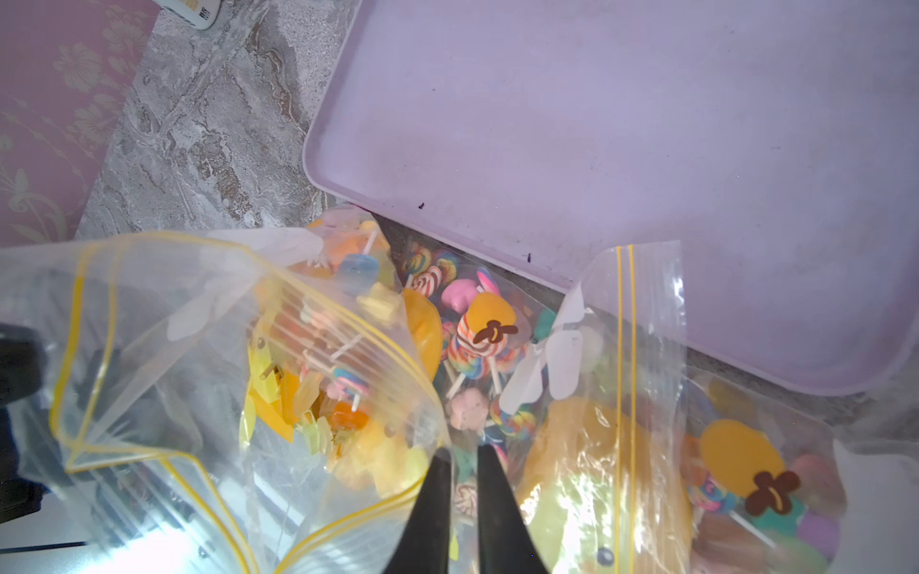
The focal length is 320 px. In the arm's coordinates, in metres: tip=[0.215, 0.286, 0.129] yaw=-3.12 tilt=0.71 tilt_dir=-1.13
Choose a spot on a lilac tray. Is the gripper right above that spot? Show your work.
Lilac tray: pixel (572, 126)
Going straight down, the gripper lands at: (504, 419)
Offset right in the picture ≈ 0.038 m
Offset up in the picture ≈ 0.164 m
Picture right, in the arm's axes = (cos(yaw), sin(yaw)) = (cos(-3.12), sin(-3.12)) = (-1.000, -0.022)
Picture up, in the arm's axes = (-sin(yaw), cos(yaw)) = (0.022, -1.000)
Move = offset right × picture right + offset up × picture up = 0.038 × (-1.000, -0.022) + 0.164 × (0.022, -1.000) = (-0.034, -0.165) m
Target = tip + move = (0.215, 0.286) + (-0.034, -0.165) = (0.181, 0.121) m
Length of the move = √((-0.034)² + (-0.165)²) = 0.168 m
Lined up (within 0.02 m)? 0.168 ≥ 0.02, so no
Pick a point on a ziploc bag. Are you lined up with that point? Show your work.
Ziploc bag: pixel (221, 473)
Going straight down, the gripper lands at: (504, 419)
Offset right in the picture ≈ -0.257 m
Offset up in the picture ≈ -0.071 m
Picture right, in the arm's axes = (cos(yaw), sin(yaw)) = (cos(-3.12), sin(-3.12)) = (-1.000, -0.022)
Picture up, in the arm's axes = (-sin(yaw), cos(yaw)) = (0.022, -1.000)
Move = offset right × picture right + offset up × picture up = -0.257 × (-1.000, -0.022) + (-0.071) × (0.022, -1.000) = (0.255, 0.077) m
Target = tip + move = (0.215, 0.286) + (0.255, 0.077) = (0.470, 0.363) m
Length of the move = √(0.255² + 0.077²) = 0.266 m
Lined up (within 0.02 m)? 0.266 ≥ 0.02, so no
